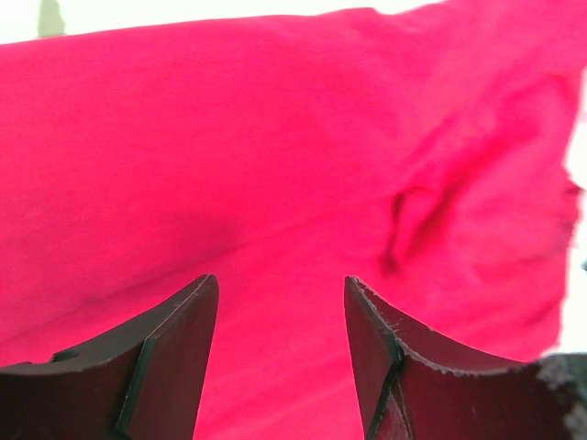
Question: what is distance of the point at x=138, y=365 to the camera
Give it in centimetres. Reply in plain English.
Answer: About 7.3 cm from the camera.

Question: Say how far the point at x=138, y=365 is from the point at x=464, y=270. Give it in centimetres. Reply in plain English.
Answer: About 25.9 cm, straight-line.

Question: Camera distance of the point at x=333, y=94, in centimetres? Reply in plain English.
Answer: I'd estimate 20.1 cm.

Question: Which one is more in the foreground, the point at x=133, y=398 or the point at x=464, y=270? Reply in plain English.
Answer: the point at x=133, y=398

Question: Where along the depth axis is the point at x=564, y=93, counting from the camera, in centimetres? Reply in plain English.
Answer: It's 29.2 cm away.

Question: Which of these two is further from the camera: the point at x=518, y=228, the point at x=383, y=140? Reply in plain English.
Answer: It would be the point at x=518, y=228.

